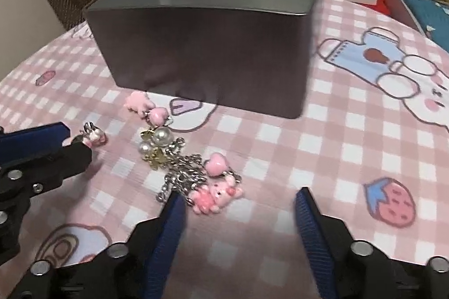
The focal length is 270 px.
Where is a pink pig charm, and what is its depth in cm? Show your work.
Location: (211, 197)
Endpoints: (193, 206), (239, 186)
Apparent size = √((239 − 193)² + (206 − 186)²) = 50 px
Real size ≈ 2.5 cm
Distance from the camera = focal length × real size ÷ apparent size = 270 × 2.5 ÷ 50 = 13.5 cm
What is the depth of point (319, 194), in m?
0.130
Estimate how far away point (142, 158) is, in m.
0.154
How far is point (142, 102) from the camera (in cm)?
17.9
